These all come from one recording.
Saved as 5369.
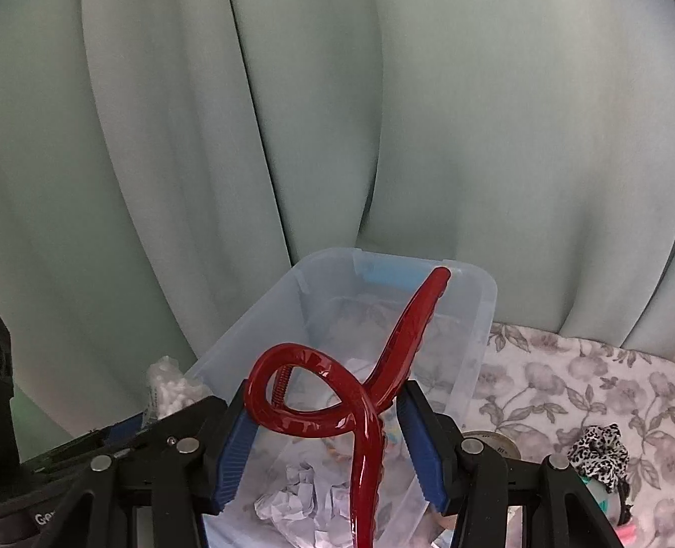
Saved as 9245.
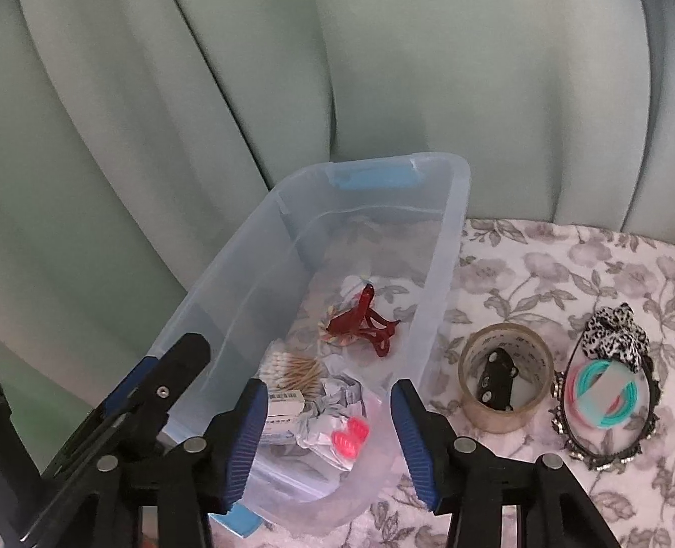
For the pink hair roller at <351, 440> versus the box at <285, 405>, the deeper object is the box.
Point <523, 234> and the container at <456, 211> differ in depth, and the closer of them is the container at <456, 211>.
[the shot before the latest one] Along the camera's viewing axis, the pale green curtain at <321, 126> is 0.299 m out.
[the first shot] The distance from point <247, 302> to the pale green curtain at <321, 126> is 0.222 m.
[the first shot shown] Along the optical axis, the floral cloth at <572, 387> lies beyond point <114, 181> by 0.048 m.
